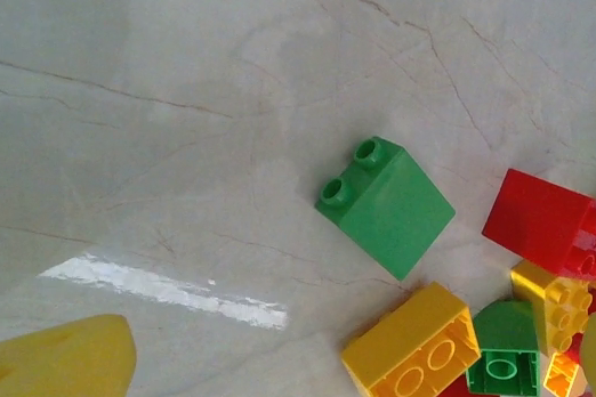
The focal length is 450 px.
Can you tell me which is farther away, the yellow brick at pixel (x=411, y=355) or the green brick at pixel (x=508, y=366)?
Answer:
The green brick.
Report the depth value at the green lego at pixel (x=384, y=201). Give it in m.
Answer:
0.139 metres.
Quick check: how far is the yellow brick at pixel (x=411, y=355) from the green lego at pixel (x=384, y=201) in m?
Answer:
0.067 metres.
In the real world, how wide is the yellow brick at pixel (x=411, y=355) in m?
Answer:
0.049 metres.
